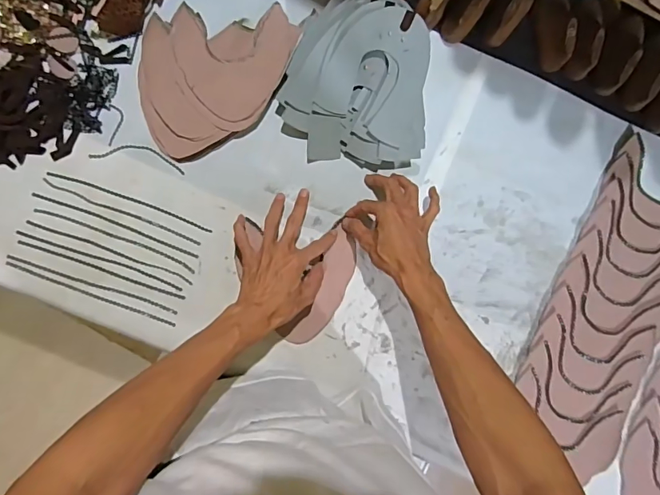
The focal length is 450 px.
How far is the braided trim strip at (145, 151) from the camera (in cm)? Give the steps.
Endpoints: (90, 153), (184, 171)
True size ≈ 13.5 cm
Size in the image = √((184 - 90)² + (171 - 153)²) = 96 px
Distance = focal length × true size / size in the image = 450 × 13.5 / 96 = 63.3 cm
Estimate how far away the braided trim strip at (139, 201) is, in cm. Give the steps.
Endpoints: (47, 181), (211, 230)
True size ≈ 23.8 cm
Size in the image = √((211 - 47)² + (230 - 181)²) = 171 px
Distance = focal length × true size / size in the image = 450 × 23.8 / 171 = 62.6 cm
